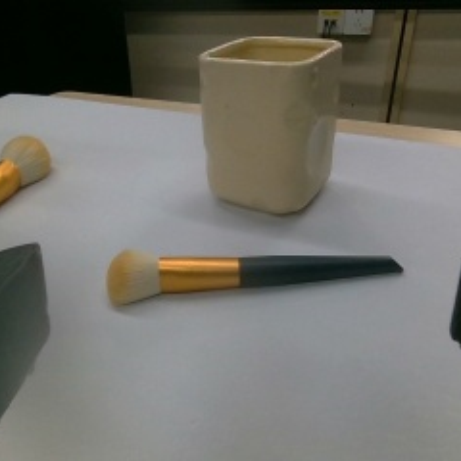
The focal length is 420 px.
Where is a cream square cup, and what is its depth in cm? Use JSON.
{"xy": [269, 75], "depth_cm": 25.0}
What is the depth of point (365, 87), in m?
1.42
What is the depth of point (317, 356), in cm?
20.1
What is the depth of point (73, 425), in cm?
17.9
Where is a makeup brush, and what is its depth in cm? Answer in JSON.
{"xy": [24, 168], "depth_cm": 36.5}
